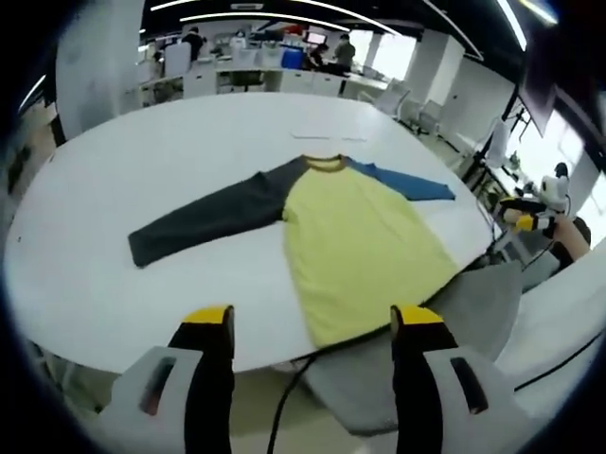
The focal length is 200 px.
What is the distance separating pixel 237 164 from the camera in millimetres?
470

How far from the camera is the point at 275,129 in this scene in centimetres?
63.5

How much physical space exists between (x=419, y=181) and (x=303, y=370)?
64.3 centimetres

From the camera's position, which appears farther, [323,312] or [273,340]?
[323,312]

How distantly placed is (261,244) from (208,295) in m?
0.126

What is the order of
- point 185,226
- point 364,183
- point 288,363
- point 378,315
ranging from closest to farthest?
1. point 288,363
2. point 378,315
3. point 185,226
4. point 364,183

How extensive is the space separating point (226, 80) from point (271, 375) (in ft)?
11.677

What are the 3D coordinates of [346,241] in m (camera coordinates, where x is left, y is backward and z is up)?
(-0.065, -0.373, -0.036)

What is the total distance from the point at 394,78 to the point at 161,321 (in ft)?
19.128

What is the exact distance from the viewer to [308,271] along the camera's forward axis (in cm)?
31.8

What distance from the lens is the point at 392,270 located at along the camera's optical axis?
1.146ft

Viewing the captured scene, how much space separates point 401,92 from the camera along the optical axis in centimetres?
199.6

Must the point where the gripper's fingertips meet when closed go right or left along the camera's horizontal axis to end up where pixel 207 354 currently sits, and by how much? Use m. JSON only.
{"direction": "left", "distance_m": 0.039}

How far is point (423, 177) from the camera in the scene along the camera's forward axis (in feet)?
2.091

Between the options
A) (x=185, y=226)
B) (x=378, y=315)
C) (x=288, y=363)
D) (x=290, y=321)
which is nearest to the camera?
(x=288, y=363)

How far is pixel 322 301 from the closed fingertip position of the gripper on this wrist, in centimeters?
18.0

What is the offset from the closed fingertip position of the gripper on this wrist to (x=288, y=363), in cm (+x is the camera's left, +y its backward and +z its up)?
(2.9, -9.7, -14.0)

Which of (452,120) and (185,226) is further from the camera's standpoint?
(452,120)

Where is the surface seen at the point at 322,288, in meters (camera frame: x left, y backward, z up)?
(-0.017, -0.304, -0.102)

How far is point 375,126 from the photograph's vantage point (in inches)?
34.77

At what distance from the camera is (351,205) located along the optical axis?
1.451 feet

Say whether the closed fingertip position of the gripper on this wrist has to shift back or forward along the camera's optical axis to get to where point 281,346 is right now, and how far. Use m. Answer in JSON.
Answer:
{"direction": "forward", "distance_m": 0.111}

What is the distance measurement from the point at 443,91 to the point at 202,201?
496.6 centimetres

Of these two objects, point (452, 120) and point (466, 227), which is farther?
point (452, 120)

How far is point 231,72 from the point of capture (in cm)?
231.4

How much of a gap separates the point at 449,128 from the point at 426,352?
215.60 inches

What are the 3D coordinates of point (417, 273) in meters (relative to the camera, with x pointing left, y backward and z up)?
(-0.212, -0.355, -0.103)
